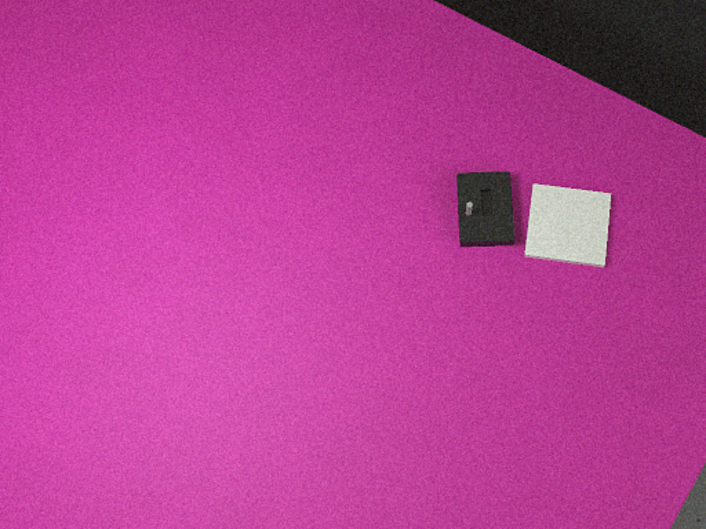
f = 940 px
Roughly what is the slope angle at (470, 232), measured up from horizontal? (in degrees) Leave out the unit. 0
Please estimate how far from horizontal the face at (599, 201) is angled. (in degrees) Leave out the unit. 0
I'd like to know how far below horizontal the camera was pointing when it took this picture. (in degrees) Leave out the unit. 70
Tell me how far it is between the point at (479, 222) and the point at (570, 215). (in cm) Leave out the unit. 9
